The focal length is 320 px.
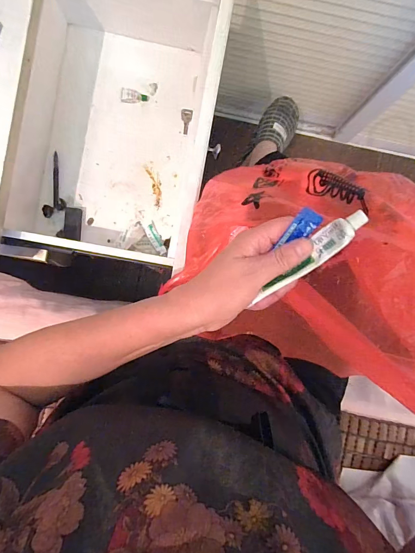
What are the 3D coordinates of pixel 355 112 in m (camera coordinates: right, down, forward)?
(0.432, -0.478, 0.931)

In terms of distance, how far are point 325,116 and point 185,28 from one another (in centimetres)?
51.2

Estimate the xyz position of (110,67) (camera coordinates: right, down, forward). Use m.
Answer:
(-0.197, -0.424, 0.647)

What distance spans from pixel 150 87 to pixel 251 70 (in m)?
0.347

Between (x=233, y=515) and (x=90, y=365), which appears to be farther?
(x=90, y=365)

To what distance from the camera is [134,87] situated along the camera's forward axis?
647 mm

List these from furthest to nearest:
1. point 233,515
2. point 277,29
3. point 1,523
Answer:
point 277,29 → point 233,515 → point 1,523

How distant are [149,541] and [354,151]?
1.160 meters

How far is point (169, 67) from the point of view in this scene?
0.637 m

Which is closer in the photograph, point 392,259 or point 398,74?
point 392,259

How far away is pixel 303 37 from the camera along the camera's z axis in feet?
2.390

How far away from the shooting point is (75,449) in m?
0.232

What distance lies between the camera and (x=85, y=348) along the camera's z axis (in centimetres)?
29.7

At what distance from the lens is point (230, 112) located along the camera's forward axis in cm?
101.2

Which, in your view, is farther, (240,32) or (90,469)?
(240,32)

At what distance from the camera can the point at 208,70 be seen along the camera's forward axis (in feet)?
1.640

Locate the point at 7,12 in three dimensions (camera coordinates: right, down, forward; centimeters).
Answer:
(-28.5, -37.7, 45.5)

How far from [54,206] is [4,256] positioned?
14.2cm

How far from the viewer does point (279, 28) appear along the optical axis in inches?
27.77

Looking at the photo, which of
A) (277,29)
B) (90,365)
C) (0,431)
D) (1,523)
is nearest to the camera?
(1,523)

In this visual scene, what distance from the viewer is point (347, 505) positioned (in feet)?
0.840

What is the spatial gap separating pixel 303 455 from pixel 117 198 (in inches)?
21.55

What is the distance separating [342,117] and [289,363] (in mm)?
898
